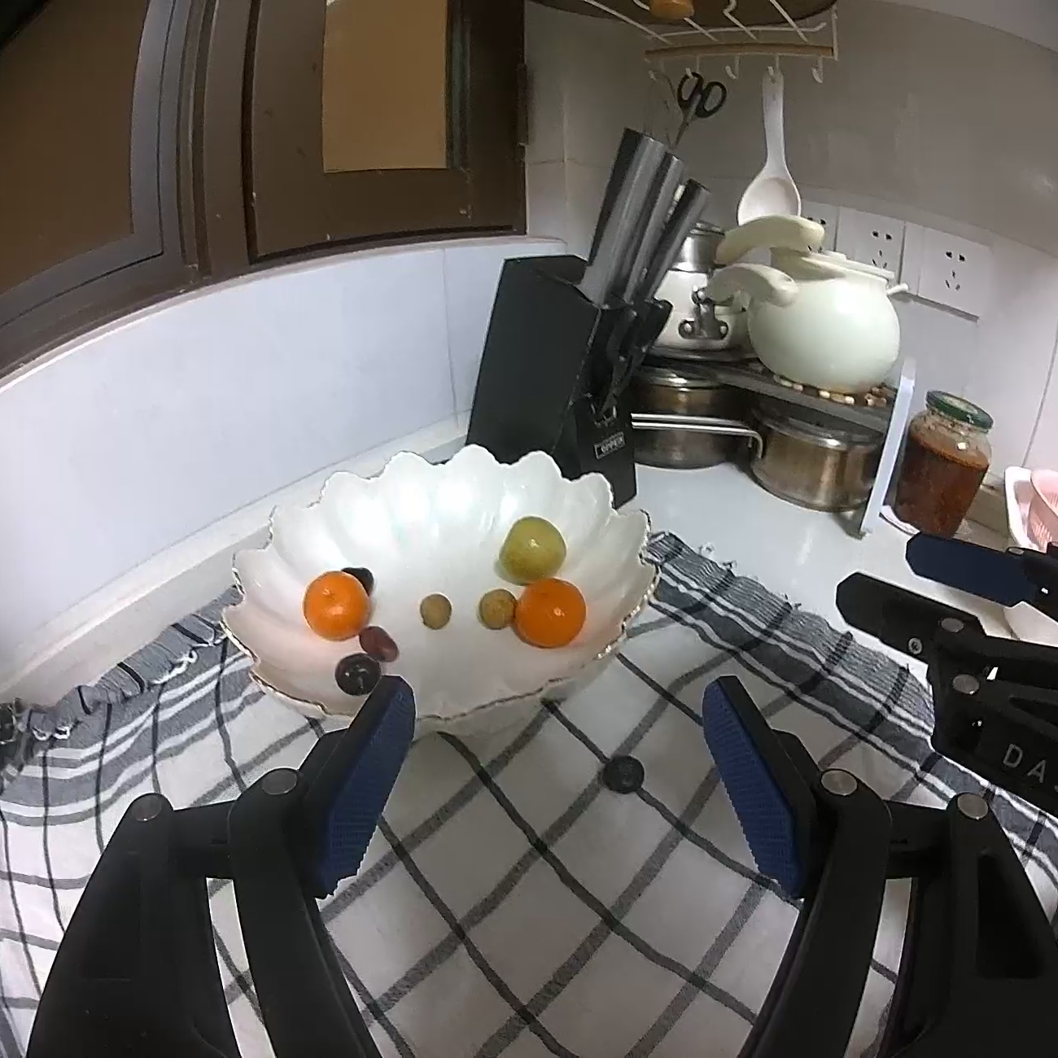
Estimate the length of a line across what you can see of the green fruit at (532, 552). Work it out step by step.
Real size ≈ 4.3 cm
Edges: (505, 538), (559, 567)
Size in the image = √((559 − 505)² + (567 − 538)²) = 61 px
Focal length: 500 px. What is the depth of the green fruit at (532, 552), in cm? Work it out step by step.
Depth = focal length × real size / size in the image = 500 × 4.3 / 61 = 35.2 cm
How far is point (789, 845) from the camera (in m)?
0.06
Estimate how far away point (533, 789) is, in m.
0.24
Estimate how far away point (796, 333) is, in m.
0.37
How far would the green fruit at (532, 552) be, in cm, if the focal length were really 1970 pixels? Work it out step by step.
Depth = focal length × real size / size in the image = 1970 × 4.3 / 61 = 138.9 cm
